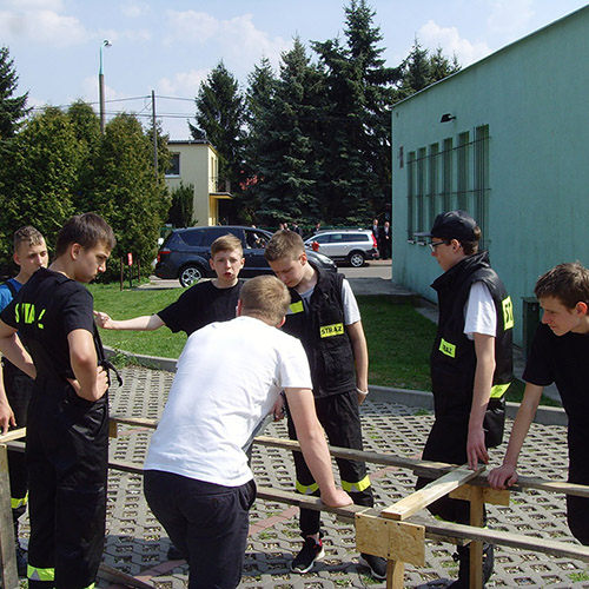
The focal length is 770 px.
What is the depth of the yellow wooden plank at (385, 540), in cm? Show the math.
Edge pixels: (355, 533), (425, 547)
Physical size ≈ 26.4 cm
Size in the image = √((425 - 355)² + (547 - 533)²) = 71 px
Depth = focal length × physical size / size in the image = 770 × 26.4 / 71 = 286.3 cm
